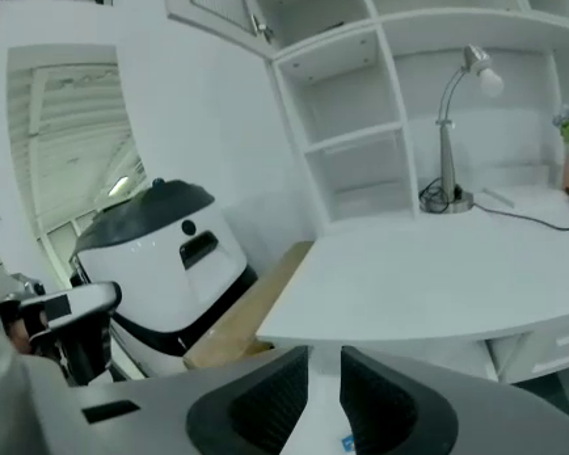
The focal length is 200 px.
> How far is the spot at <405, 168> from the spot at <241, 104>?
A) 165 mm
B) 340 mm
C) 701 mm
C) 701 mm
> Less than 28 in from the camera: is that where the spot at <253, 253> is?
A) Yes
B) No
B) No
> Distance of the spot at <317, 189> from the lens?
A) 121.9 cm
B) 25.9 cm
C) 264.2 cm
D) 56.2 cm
D) 56.2 cm
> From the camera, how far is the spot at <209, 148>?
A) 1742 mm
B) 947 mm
B) 947 mm
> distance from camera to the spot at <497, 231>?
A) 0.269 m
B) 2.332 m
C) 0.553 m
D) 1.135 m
A) 0.269 m
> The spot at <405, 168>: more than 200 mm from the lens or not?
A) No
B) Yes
B) Yes
